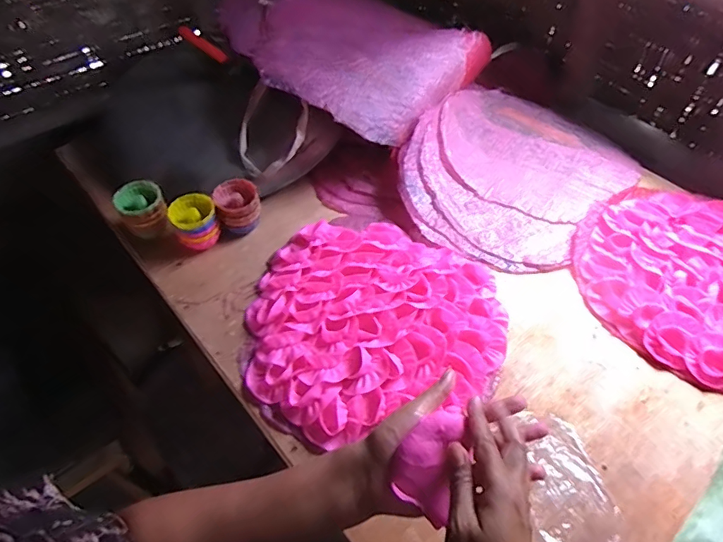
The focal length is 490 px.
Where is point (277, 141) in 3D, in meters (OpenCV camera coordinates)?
(-0.148, -0.228, 0.865)

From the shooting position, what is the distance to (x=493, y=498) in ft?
1.124

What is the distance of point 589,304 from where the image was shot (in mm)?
664

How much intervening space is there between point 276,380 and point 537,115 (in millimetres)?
687

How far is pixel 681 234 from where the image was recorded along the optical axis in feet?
2.341

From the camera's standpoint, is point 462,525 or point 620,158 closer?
point 462,525

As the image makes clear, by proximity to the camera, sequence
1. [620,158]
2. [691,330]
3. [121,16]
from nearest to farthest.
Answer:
[691,330] → [620,158] → [121,16]

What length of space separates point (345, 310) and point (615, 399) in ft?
1.128

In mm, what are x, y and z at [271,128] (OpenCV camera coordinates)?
(-156, -246, 847)

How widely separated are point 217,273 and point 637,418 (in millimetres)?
570

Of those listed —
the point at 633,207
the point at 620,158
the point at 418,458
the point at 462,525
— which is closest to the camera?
the point at 462,525

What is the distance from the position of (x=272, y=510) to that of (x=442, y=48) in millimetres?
759

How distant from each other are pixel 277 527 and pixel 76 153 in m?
0.767

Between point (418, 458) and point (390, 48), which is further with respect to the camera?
point (390, 48)

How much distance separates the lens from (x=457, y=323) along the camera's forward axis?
0.622 m

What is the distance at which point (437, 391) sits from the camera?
1.436 ft

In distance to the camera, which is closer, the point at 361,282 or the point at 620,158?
the point at 361,282

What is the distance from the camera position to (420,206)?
0.747 m

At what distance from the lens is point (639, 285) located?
66.0cm

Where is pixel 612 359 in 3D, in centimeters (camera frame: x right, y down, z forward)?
(31.7, 11.2, 61.9)

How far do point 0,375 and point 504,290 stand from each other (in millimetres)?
803

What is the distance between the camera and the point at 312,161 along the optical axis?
2.612 feet

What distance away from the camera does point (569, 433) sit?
1.835ft
